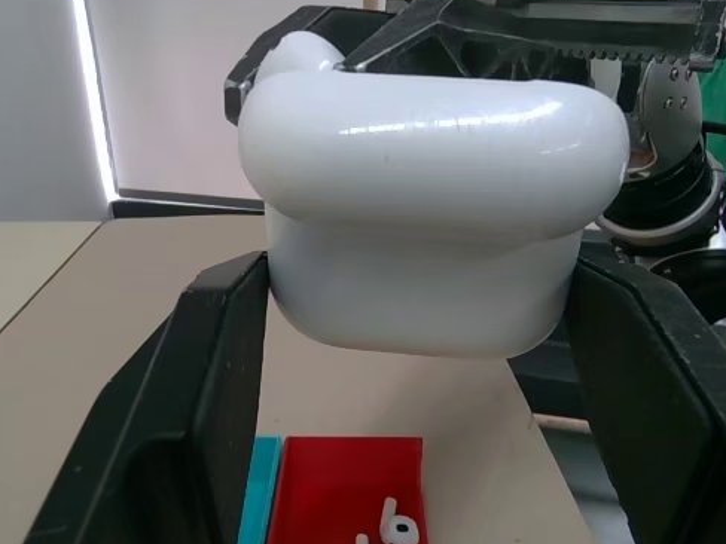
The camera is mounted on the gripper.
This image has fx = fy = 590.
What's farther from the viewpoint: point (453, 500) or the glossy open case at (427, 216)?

point (453, 500)

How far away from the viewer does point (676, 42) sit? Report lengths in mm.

~102 mm

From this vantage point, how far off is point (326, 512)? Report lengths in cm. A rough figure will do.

~30 cm

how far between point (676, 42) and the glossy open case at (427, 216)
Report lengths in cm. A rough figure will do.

~6 cm

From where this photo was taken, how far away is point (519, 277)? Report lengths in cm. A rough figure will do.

~9 cm

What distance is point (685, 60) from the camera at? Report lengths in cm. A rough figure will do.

~10 cm

